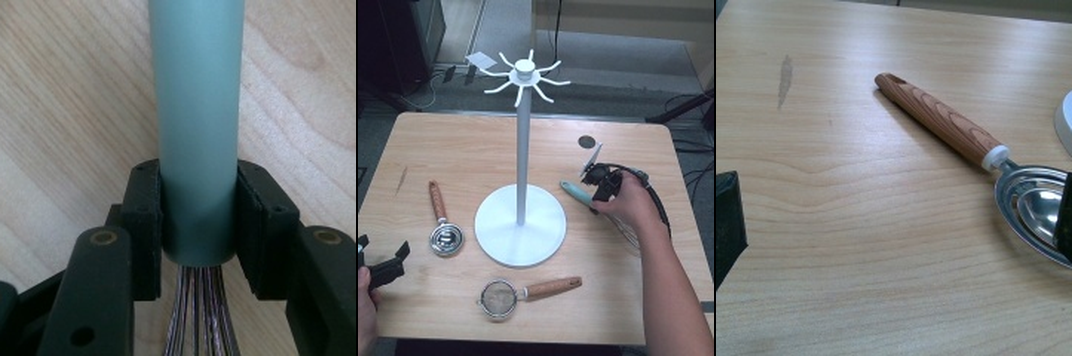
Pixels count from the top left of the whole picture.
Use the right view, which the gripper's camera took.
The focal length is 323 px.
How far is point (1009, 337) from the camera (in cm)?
12.5
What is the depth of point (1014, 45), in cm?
39.2
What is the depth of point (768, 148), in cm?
18.9
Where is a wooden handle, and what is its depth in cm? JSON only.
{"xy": [940, 119], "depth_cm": 20.9}
